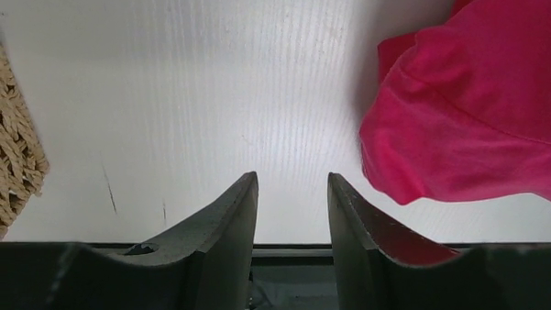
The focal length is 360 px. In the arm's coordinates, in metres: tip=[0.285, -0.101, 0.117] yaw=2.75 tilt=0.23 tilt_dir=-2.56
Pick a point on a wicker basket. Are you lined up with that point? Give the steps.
Wicker basket: at (18, 160)
Going straight down, the gripper lands at: (271, 59)
Offset right in the picture: about -0.164 m
Offset up in the picture: about -0.046 m
Picture right, in the arm's axes = (cos(yaw), sin(yaw)) = (cos(2.75), sin(2.75)) = (-0.924, 0.382)
Picture up, in the arm's axes = (-sin(yaw), cos(yaw)) = (-0.382, -0.924)
Move = offset right * picture right + offset up * picture up = -0.164 * (-0.924, 0.382) + (-0.046) * (-0.382, -0.924) = (0.169, -0.020) m
New position = tip + move = (0.285, -0.101) + (0.169, -0.020) = (0.454, -0.121) m
Length of the move = sqrt(0.169^2 + (-0.020)^2) = 0.170 m
Lined up (within 0.02 m)? 0.170 >= 0.02, so no
